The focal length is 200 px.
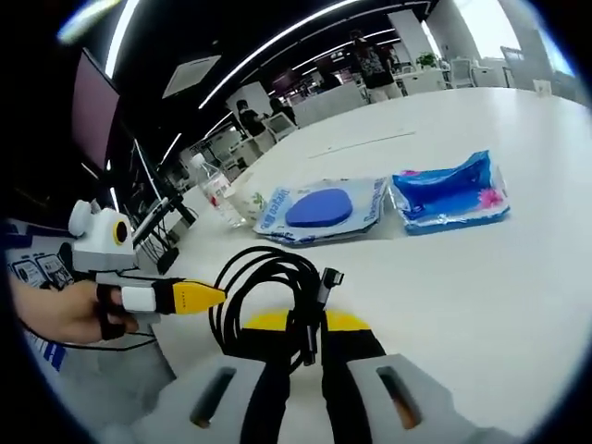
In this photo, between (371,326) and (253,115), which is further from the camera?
(253,115)

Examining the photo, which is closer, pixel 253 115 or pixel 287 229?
pixel 287 229

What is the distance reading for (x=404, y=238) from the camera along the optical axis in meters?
0.182

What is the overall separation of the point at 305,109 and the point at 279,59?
4470 mm

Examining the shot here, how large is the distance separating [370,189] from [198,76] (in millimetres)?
3863

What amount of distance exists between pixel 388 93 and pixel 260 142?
2.402 metres

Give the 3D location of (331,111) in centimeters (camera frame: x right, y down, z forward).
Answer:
(16.0, -68.4, 101.7)

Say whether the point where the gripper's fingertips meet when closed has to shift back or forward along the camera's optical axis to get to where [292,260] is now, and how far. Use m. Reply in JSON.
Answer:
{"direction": "forward", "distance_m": 0.036}

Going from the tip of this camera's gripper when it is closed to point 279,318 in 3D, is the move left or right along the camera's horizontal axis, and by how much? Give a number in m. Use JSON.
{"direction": "left", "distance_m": 0.024}

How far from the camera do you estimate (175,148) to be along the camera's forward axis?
409.5 centimetres

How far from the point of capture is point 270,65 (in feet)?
12.476

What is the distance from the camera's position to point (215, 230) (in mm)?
475

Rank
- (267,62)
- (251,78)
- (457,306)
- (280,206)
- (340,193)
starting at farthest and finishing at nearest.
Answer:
(251,78), (267,62), (280,206), (340,193), (457,306)

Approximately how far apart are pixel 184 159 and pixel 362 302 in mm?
5644

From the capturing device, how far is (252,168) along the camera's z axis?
84.6 cm

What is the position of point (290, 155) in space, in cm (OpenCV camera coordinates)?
(-4.9, -24.5, 65.5)

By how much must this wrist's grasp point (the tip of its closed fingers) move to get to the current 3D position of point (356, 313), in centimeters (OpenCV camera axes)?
(3.3, 1.9, 2.2)

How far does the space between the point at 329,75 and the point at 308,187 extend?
331.7cm

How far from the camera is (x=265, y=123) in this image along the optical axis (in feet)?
9.426

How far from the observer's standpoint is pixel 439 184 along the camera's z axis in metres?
0.174

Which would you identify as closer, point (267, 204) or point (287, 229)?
point (287, 229)

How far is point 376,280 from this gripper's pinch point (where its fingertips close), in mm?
65

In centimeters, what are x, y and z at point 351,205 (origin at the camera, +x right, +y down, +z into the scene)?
(6.3, -2.6, 25.3)

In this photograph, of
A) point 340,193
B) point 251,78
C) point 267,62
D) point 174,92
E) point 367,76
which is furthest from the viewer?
point 251,78

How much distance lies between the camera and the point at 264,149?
346.4 centimetres

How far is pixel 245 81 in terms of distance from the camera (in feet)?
13.371

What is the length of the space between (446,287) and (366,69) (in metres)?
2.704
